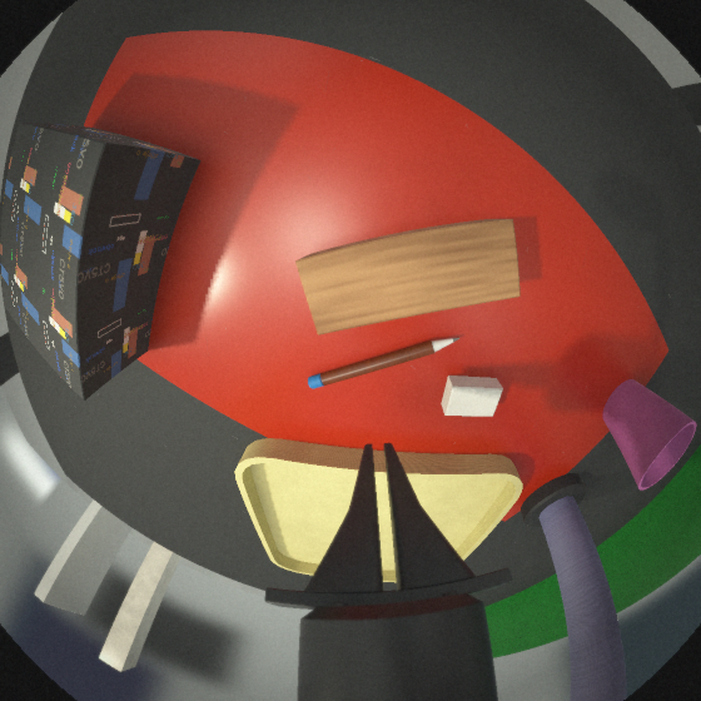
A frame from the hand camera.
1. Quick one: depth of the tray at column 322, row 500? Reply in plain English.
From the viewpoint of this photo, the tray at column 322, row 500 is 260 mm away.
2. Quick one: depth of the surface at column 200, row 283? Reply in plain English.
From the viewpoint of this photo, the surface at column 200, row 283 is 172 mm away.
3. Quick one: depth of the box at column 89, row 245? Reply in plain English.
From the viewpoint of this photo, the box at column 89, row 245 is 87 mm away.
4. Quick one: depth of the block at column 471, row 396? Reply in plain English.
From the viewpoint of this photo, the block at column 471, row 396 is 173 mm away.
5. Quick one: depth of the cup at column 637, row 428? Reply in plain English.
From the viewpoint of this photo, the cup at column 637, row 428 is 133 mm away.
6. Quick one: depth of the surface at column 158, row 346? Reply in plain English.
From the viewpoint of this photo, the surface at column 158, row 346 is 199 mm away.
